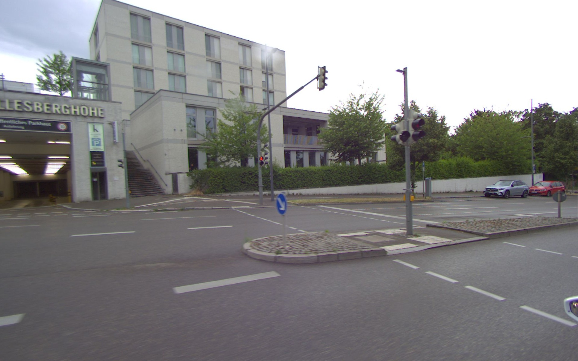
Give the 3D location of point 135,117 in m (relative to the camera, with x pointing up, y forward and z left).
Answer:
(6.57, 31.08, 16.38)

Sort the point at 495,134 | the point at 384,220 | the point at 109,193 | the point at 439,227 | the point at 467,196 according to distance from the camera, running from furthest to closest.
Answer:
the point at 495,134
the point at 467,196
the point at 109,193
the point at 384,220
the point at 439,227

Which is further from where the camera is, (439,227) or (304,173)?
(304,173)

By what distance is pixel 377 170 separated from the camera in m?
29.8

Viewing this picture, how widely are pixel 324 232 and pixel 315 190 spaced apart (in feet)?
63.6

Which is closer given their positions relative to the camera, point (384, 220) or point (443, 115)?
point (384, 220)

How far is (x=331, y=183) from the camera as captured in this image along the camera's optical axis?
1068 inches

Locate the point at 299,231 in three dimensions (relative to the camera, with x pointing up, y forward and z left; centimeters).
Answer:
(-113, 707, -19)

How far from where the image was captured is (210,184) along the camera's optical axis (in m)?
22.7

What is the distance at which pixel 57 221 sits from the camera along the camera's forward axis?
9.92m

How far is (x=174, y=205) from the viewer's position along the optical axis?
53.1 ft

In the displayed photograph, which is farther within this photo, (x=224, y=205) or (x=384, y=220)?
(x=224, y=205)

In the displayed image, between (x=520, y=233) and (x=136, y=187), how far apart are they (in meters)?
25.0

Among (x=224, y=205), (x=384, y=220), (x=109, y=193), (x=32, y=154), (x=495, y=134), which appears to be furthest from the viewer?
(x=495, y=134)

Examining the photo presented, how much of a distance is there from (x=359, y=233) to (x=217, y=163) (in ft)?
59.8

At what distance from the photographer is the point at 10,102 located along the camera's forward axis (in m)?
18.8

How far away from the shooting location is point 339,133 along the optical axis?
29171 mm

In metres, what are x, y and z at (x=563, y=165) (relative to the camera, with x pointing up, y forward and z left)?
(1.96, 36.25, -33.31)

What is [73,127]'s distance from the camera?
68.4 ft

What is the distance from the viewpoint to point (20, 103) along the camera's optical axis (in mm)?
19130

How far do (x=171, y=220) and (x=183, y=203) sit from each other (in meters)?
6.50

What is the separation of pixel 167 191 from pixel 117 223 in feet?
48.6

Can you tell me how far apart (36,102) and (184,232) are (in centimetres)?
1929
